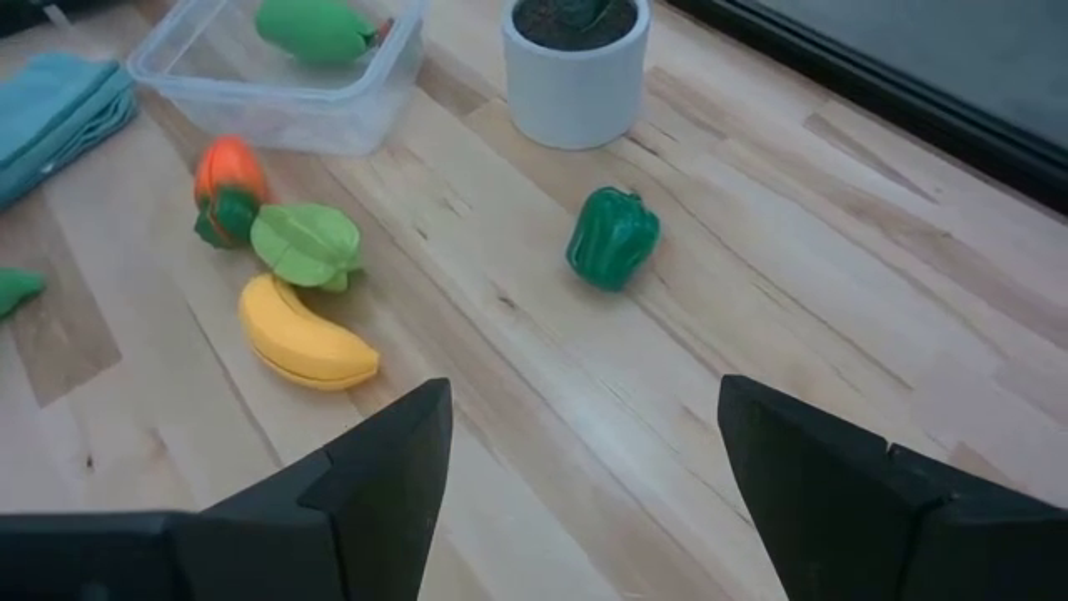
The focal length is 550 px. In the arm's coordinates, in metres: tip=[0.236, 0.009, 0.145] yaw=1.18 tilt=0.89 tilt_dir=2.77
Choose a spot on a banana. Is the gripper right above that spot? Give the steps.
Banana: pixel (306, 348)
Spot straight below the gripper: (569, 523)
Error right in the picture ~ -0.133 m
Error up in the picture ~ 0.079 m
Picture right, in the arm's axes = (cos(yaw), sin(yaw)) = (cos(1.18), sin(1.18)) = (0.381, 0.925)
Picture up, in the arm's axes = (-sin(yaw), cos(yaw)) = (-0.925, 0.381)
Move = error right * picture right + error up * picture up = -0.133 * (0.381, 0.925) + 0.079 * (-0.925, 0.381) = (-0.124, -0.093) m
Goal = tip + move = (0.236, 0.009) + (-0.124, -0.093) = (0.112, -0.084) m
Length of the move = sqrt((-0.124)**2 + (-0.093)**2) = 0.155 m
Lined up (within 0.02 m)? 0.155 >= 0.02, so no
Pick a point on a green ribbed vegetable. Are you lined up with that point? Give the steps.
Green ribbed vegetable: pixel (618, 227)
Spot straight below the gripper: (569, 523)
Error right in the picture ~ 0.029 m
Error up in the picture ~ 0.144 m
Picture right, in the arm's axes = (cos(yaw), sin(yaw)) = (cos(1.18), sin(1.18)) = (0.381, 0.925)
Picture up, in the arm's axes = (-sin(yaw), cos(yaw)) = (-0.925, 0.381)
Move = error right * picture right + error up * picture up = 0.029 * (0.381, 0.925) + 0.144 * (-0.925, 0.381) = (-0.122, 0.082) m
Goal = tip + move = (0.236, 0.009) + (-0.122, 0.082) = (0.114, 0.091) m
Length of the move = sqrt((-0.122)**2 + 0.082**2) = 0.147 m
Lined up (within 0.02 m)? 0.147 >= 0.02, so no
